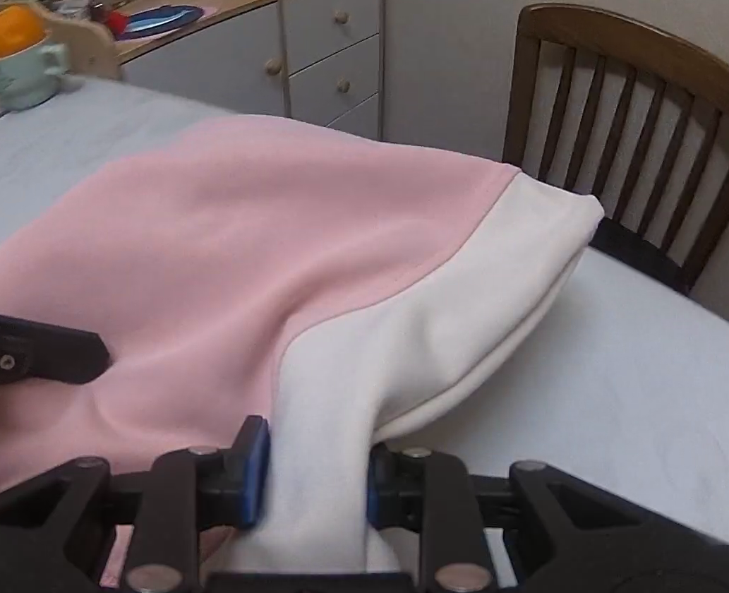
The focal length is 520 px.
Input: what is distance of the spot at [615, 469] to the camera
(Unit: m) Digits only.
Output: 0.206
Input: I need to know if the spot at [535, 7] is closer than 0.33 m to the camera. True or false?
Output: False.
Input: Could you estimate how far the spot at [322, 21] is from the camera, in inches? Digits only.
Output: 29.6
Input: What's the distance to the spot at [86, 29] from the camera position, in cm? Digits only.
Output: 45.7
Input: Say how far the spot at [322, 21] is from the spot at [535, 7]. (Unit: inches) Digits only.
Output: 13.1
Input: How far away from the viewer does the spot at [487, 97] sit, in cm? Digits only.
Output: 89.6
